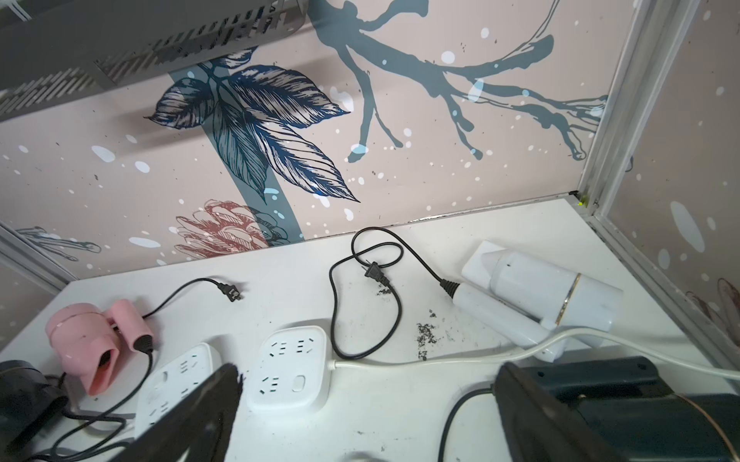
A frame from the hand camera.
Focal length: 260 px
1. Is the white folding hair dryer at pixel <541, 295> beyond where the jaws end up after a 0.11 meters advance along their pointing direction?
yep
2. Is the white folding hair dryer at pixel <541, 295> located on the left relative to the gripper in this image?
nope
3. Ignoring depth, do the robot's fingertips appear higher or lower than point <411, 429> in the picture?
higher
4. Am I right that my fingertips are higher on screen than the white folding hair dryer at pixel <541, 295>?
nope
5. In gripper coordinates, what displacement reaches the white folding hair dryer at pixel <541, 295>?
right by 0.196 meters, down by 0.108 meters, forward by 0.173 meters
